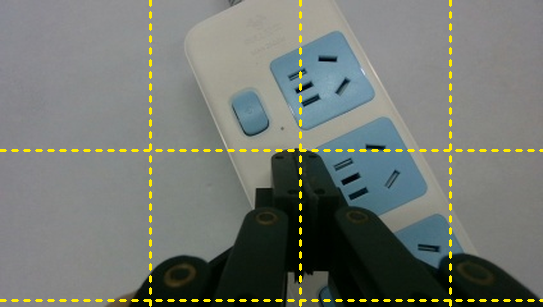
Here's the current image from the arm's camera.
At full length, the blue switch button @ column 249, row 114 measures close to 1.9 cm.
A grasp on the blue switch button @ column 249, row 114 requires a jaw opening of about 1.2 cm.
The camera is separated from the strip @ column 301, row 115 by 11.5 cm.
